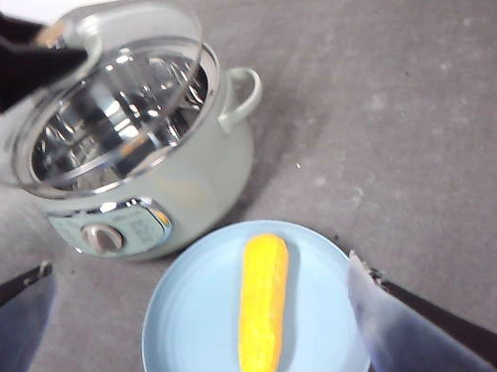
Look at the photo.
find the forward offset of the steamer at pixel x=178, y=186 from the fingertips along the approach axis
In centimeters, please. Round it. 24 cm
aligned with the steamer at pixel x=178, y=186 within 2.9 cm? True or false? False
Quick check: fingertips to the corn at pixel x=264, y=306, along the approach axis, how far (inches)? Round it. 7 in
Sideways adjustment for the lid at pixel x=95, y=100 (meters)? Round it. Left by 0.13 m
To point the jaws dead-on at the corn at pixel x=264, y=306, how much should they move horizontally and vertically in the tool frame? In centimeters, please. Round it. Right by 5 cm, then down by 14 cm
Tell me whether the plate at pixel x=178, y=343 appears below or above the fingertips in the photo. Below
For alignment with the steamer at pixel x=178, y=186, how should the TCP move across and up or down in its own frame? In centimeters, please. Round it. Left by 2 cm, then down by 6 cm
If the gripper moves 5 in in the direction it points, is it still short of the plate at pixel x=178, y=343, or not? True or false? True
